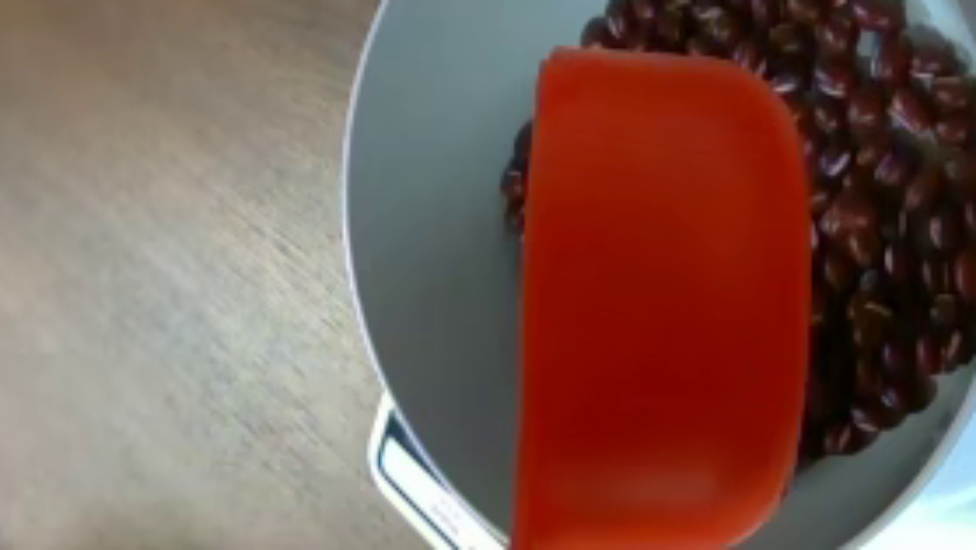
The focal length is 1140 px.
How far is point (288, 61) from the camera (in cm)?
34.4
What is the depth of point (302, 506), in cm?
36.5
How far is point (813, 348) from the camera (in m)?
0.195
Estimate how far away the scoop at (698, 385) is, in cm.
10.2
